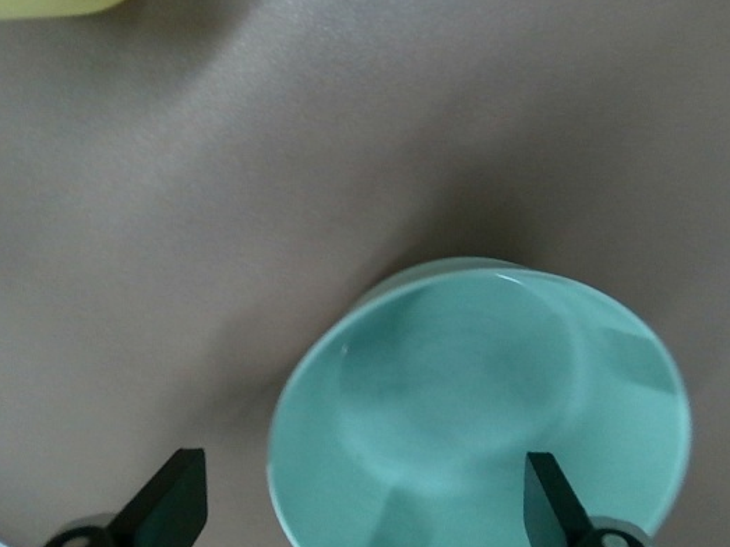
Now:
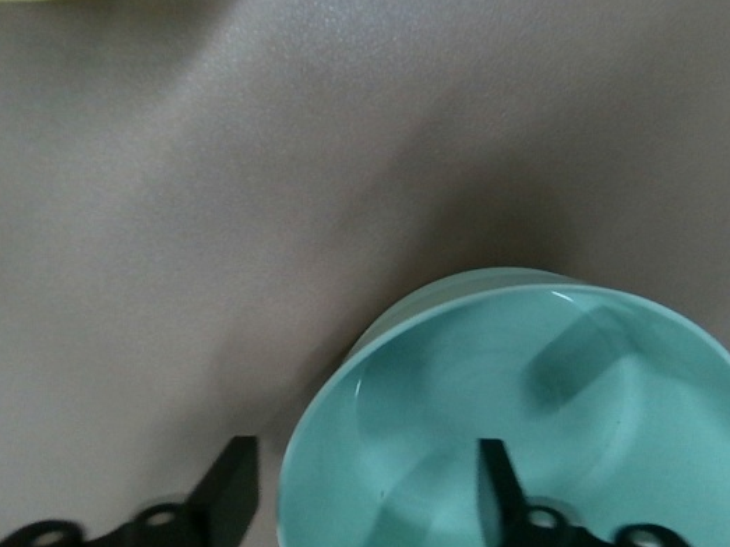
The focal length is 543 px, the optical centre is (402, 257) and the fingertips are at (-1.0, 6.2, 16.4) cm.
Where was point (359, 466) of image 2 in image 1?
[340, 431]
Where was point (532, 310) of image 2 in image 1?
[494, 294]
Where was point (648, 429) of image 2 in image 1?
[594, 404]
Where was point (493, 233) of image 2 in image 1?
[466, 224]
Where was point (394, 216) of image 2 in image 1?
[378, 209]
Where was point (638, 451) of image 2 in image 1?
[585, 423]
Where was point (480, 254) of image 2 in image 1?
[453, 243]
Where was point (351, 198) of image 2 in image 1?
[338, 192]
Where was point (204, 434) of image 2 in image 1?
[203, 401]
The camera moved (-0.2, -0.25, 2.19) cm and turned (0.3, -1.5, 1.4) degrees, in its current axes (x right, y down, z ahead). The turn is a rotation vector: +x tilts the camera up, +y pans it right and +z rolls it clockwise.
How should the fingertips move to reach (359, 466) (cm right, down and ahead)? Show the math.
Match in image 1: (340, 431)
Lens distortion: small
Without the rotation = (340, 431) rotated by (-0.3, 1.5, -1.4) degrees = (359, 435)
Disparity in y = 435 − 466 = -31 px
Pixels from centre = 435 − 257 = 178 px
Depth = (focal length × move down − pixels from centre × move ahead) ÷ disparity = (543 × (-0.25) − 178 × 2.19) ÷ (-31) = (-135.75 − 389.82) ÷ (-31) = -525.57 ÷ (-31) = 17.0 cm
Right of the camera = (x − centre x) × depth ÷ focal length = (359 − 402) × 17.0 ÷ 543 = -1.3 cm
Down from the camera = (y − centre y) × depth ÷ focal length = (466 − 257) × 17.0 ÷ 543 = 6.5 cm
Offset = (right, down, depth) − fingertips = (-1.3, 6.5, 17.0) − (-1.0, 6.2, 16.4) = (-0.3, 0.3, 0.6) cm
Between the fingers? maybe
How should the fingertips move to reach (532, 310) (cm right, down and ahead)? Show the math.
Match in image 1: (494, 294)
Lens distortion: small
Without the rotation = (494, 294) rotated by (-0.3, 1.5, -1.4) degrees = (510, 295)
Disparity in x = 510 − 532 = -22 px
Pixels from centre = 510 − 402 = 108 px
Depth = (focal length × move right − pixels from centre × move ahead) ÷ disparity = (543 × (-0.2) − 108 × 2.19) ÷ (-22) = (-108.6 − 236.52) ÷ (-22) = -345.12 ÷ (-22) = 15.7 cm
Right of the camera = (x − centre x) × depth ÷ focal length = (532 − 402) × 15.7 ÷ 543 = 3.8 cm
Down from the camera = (y − centre y) × depth ÷ focal length = (310 − 257) × 15.7 ÷ 543 = 1.5 cm
Offset = (right, down, depth) − fingertips = (3.8, 1.5, 15.7) − (-1.0, 6.2, 16.4) = (4.8, -4.7, -0.7) cm
Between the fingers? no
